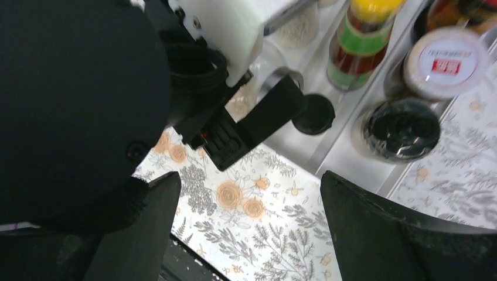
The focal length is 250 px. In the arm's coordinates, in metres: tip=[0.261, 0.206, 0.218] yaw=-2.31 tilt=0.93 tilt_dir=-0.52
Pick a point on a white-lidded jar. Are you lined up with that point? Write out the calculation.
White-lidded jar: pixel (446, 64)
Where the gripper would land if lowered straight down: (291, 160)
Error right in the image ≈ 0.145 m
Error up in the image ≈ 0.089 m
Image right, in the arm's axes = (cos(yaw), sin(yaw)) = (cos(-2.31), sin(-2.31)) = (-0.674, -0.739)
Image up, in the arm's axes = (-sin(yaw), cos(yaw)) = (0.739, -0.674)
Move = error right × image right + error up × image up = 0.145 × (-0.674, -0.739) + 0.089 × (0.739, -0.674) = (-0.032, -0.167) m
New position = tip + move = (0.261, 0.206) + (-0.032, -0.167) = (0.229, 0.039) m
Length of the move = √((-0.032)² + (-0.167)²) = 0.170 m
Lined up (within 0.02 m)? 0.170 ≥ 0.02, so no
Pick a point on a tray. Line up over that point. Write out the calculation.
Tray: pixel (323, 152)
Where the gripper would land if lowered straight down: (291, 160)
Error right in the image ≈ 0.040 m
Error up in the image ≈ 0.009 m
Image right, in the arm's axes = (cos(yaw), sin(yaw)) = (cos(-2.31), sin(-2.31)) = (-0.674, -0.739)
Image up, in the arm's axes = (-sin(yaw), cos(yaw)) = (0.739, -0.674)
Move = error right × image right + error up × image up = 0.040 × (-0.674, -0.739) + 0.009 × (0.739, -0.674) = (-0.020, -0.036) m
New position = tip + move = (0.261, 0.206) + (-0.020, -0.036) = (0.241, 0.170) m
Length of the move = √((-0.020)² + (-0.036)²) = 0.041 m
Lined up before the move (within 0.02 m)? 0.041 ≥ 0.02, so no
